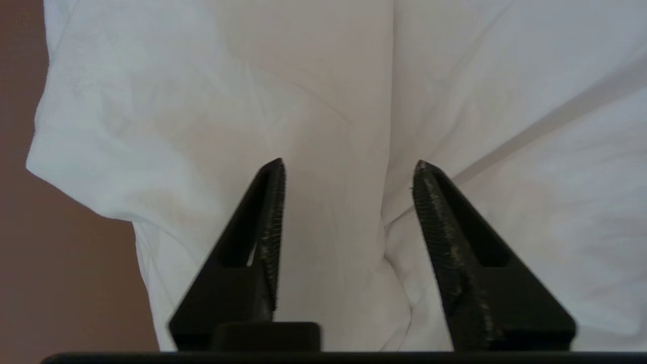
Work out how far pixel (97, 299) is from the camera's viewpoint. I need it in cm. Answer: The depth is 115 centimeters.
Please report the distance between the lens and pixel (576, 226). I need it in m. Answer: Approximately 0.17 meters.
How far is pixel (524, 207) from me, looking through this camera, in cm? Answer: About 19 centimeters.
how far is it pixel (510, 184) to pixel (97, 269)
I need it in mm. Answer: Around 1389 millimeters, point to point.
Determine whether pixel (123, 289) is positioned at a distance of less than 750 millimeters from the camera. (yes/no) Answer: No
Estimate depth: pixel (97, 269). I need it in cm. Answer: Pixel (97, 269) sits about 117 centimeters away.
